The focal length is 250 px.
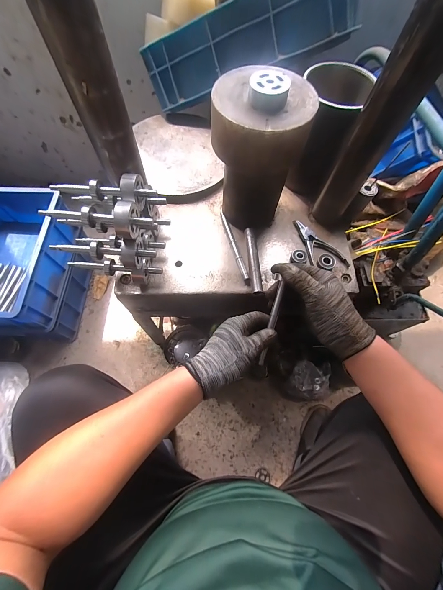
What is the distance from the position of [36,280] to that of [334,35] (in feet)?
2.834

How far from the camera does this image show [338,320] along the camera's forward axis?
0.320 m

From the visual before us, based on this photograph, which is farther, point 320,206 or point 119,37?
point 119,37

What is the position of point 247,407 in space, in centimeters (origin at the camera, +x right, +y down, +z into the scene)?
(8.1, 35.4, 79.7)

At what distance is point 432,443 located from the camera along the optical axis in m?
0.280

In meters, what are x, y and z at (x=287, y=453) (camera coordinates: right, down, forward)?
(0.195, 0.469, 0.752)

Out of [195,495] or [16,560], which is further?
[195,495]

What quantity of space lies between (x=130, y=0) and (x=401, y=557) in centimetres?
127.5

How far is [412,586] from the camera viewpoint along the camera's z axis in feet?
1.040

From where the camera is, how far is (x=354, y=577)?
269 millimetres

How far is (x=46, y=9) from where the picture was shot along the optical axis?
0.792 feet

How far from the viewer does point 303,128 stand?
0.336 m

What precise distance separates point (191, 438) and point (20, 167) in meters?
1.240

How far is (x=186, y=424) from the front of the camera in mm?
773

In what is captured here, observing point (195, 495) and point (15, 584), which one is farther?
point (195, 495)

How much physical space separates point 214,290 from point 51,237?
0.555 metres

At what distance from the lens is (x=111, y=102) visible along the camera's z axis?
330 millimetres

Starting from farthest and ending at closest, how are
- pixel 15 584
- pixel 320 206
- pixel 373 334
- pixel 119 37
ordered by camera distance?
pixel 119 37 > pixel 320 206 > pixel 373 334 > pixel 15 584

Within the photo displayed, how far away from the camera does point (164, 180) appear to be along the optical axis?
54.5 centimetres

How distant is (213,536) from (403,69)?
594 mm

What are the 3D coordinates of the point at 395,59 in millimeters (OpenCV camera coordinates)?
(207, -280, 302)

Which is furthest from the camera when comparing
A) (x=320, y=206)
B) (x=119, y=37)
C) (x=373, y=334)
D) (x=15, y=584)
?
(x=119, y=37)

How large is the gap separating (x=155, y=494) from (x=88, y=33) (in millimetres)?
582
